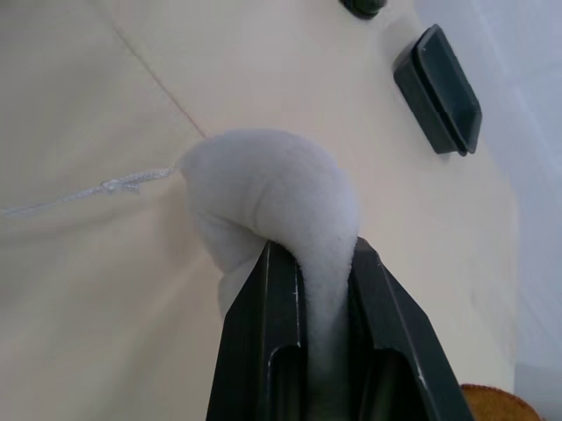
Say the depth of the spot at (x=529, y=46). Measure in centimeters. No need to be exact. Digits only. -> 54
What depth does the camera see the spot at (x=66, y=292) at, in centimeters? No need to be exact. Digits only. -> 11
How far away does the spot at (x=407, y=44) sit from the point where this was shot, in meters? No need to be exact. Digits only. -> 0.46
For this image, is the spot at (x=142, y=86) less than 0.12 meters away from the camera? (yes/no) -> No.
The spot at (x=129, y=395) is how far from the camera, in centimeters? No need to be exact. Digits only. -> 12
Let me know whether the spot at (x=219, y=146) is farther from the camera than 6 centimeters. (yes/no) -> Yes.
